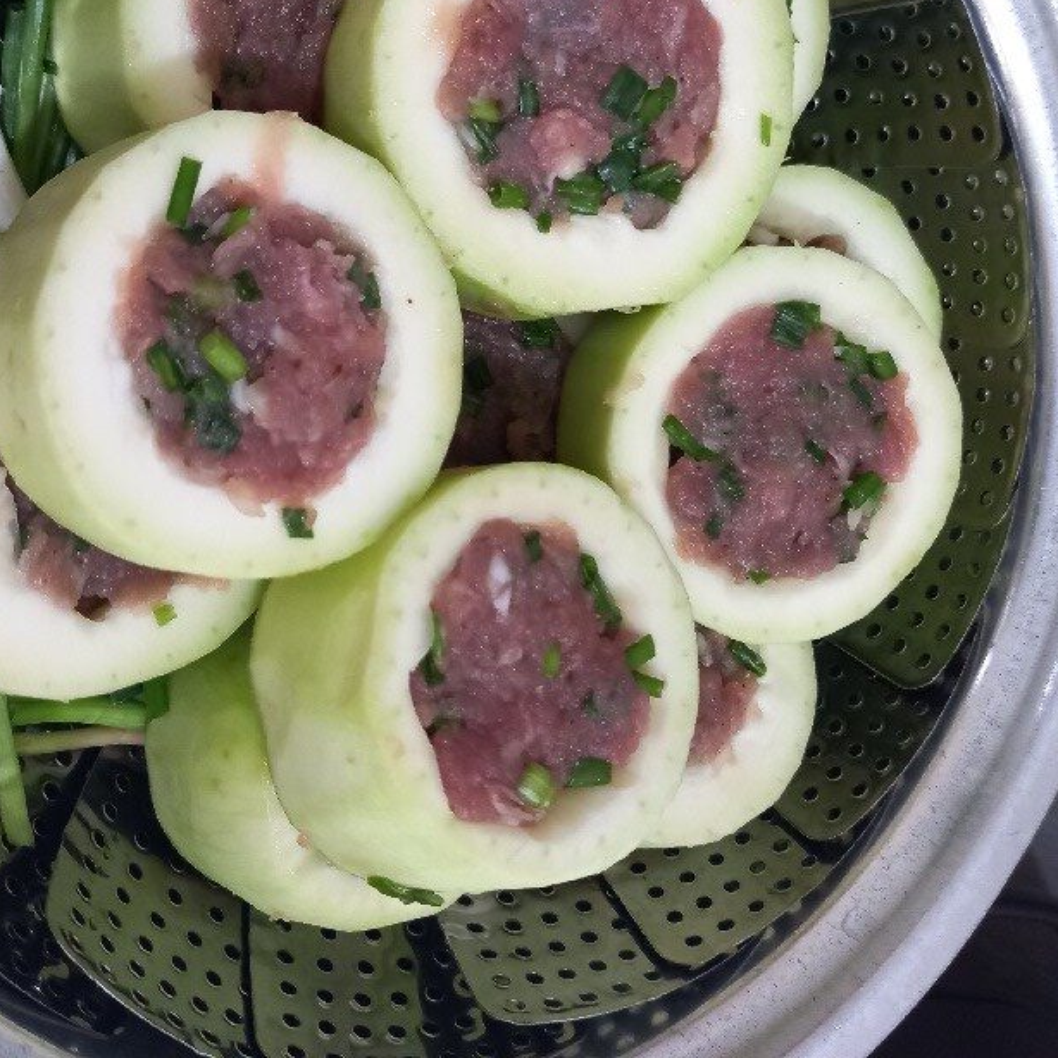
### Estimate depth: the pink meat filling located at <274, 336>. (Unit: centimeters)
~33.0 centimeters

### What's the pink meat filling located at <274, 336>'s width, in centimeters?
~3.9 centimeters

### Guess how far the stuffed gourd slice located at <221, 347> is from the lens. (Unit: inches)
~12.8 inches

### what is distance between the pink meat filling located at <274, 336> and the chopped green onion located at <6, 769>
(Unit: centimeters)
~9.5 centimeters

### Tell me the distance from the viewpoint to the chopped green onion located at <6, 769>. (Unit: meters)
~0.370 meters

